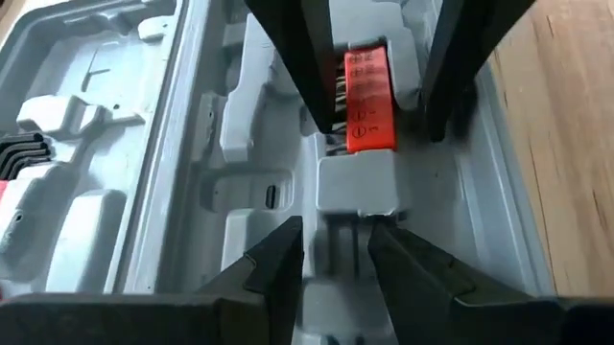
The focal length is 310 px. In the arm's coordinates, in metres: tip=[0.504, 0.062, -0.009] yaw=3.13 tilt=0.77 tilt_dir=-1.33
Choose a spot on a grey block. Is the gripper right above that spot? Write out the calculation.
Grey block: pixel (357, 182)
Where the gripper would land: (338, 229)
Offset right in the image ≈ 0.009 m
Offset up in the image ≈ 0.011 m
Image right, in the arm's axes = (cos(yaw), sin(yaw)) = (cos(3.13), sin(3.13)) = (-1.000, 0.012)
Image up, in the arm's axes = (-sin(yaw), cos(yaw)) = (-0.012, -1.000)
Move = offset right × image right + offset up × image up = 0.009 × (-1.000, 0.012) + 0.011 × (-0.012, -1.000) = (-0.009, -0.011) m
Target = tip + move = (0.504, 0.062) + (-0.009, -0.011) = (0.495, 0.051) m
Length of the move = √((-0.009)² + (-0.011)²) = 0.014 m
Lined up (within 0.02 m)? 0.014 < 0.02, so yes
